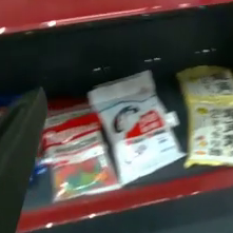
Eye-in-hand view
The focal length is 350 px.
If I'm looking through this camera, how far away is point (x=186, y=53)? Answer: Its depth is about 808 millimetres.
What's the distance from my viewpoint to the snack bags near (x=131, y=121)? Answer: Roughly 699 millimetres from the viewpoint.
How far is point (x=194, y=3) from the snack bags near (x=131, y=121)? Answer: It comes to 359 millimetres.
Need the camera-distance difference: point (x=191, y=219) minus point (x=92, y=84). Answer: by 159 millimetres
